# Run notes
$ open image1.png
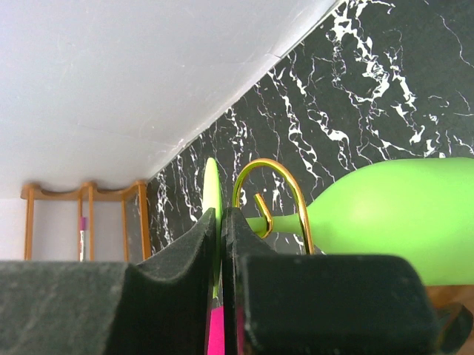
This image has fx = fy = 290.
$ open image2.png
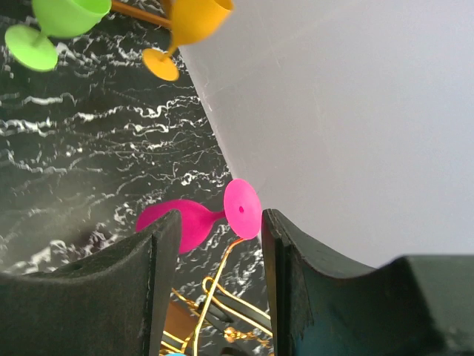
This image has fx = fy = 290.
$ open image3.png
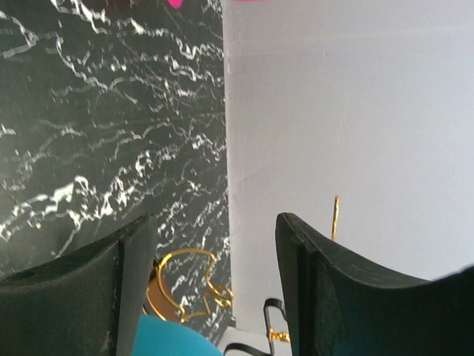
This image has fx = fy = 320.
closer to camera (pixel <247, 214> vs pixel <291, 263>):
pixel <291, 263>
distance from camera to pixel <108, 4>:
375 mm
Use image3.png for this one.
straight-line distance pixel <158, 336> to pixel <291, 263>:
164 mm
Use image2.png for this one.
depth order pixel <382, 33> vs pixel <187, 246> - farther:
pixel <382, 33>
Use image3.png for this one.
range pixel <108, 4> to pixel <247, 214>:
607 mm
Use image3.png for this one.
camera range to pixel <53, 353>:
65 mm
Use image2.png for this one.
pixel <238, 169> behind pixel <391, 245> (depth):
130 mm
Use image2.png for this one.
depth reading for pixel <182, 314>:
556 mm
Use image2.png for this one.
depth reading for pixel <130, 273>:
73 mm
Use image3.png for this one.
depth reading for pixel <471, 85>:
669 mm
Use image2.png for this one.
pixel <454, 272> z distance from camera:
33 mm
